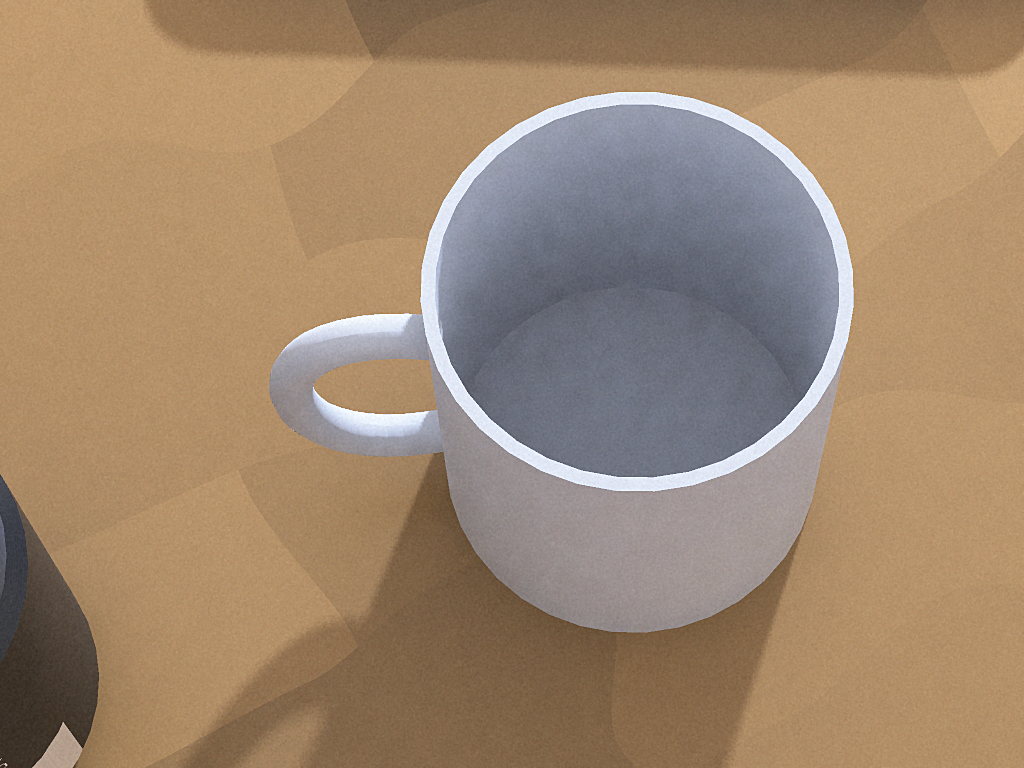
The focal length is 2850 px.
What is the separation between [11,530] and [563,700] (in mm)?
150

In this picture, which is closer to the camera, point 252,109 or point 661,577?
point 661,577

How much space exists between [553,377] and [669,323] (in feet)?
0.104

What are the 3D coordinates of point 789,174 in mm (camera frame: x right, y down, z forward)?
(59, -45, 606)

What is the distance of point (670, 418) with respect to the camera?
69.3 cm

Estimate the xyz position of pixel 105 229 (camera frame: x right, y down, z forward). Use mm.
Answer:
(-103, -39, 720)

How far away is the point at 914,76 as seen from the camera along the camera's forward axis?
2.390 feet

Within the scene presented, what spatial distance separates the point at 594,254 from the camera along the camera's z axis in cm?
68.4

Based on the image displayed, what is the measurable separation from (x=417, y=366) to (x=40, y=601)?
0.137m

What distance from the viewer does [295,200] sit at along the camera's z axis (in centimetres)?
72.1

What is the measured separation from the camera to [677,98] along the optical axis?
0.611 m

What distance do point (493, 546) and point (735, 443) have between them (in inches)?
2.74

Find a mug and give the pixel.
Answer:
(614, 358)

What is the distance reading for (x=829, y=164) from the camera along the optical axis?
720mm

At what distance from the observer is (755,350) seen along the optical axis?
0.699 metres

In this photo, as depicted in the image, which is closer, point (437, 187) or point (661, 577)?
point (661, 577)

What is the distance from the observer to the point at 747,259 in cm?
66.4
